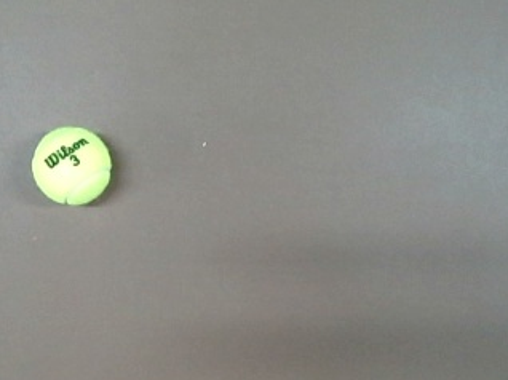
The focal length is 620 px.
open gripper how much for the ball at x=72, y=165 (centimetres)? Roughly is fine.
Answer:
Around 7 centimetres, I'd say.
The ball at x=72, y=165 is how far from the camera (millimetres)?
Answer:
About 524 millimetres.
